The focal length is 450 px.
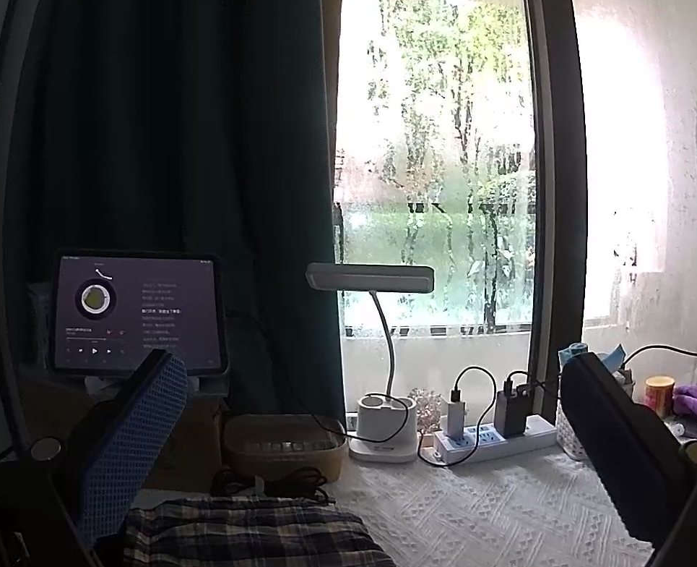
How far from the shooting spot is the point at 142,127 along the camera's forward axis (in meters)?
0.539

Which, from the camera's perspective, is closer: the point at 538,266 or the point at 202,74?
the point at 202,74

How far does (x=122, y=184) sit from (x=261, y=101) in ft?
0.757

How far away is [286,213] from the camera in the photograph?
532 mm

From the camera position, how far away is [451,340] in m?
0.694

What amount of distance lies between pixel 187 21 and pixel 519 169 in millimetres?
538

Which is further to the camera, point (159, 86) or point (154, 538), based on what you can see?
point (159, 86)

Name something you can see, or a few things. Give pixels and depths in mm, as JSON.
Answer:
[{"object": "small wicker box", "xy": [284, 449], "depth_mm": 517}, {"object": "white textured cloth", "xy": [523, 547], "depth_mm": 379}, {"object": "desk lamp", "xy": [386, 416], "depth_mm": 618}, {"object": "power strip", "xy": [494, 438], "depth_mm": 586}, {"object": "tablet", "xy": [136, 315], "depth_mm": 513}]

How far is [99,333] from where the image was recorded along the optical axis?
0.486 meters

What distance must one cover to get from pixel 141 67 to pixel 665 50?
2.921 feet

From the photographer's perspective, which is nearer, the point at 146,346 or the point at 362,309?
the point at 146,346

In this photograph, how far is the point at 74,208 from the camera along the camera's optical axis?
546 millimetres

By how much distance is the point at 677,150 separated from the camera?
0.612 m

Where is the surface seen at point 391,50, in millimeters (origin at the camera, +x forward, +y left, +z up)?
(618, -63, 356)

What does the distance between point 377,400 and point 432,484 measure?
16.5 centimetres

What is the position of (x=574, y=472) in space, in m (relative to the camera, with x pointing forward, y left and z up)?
(0.505, -0.295, -0.264)

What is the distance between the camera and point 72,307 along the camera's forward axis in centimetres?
48.4

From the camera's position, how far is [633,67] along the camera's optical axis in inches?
23.21
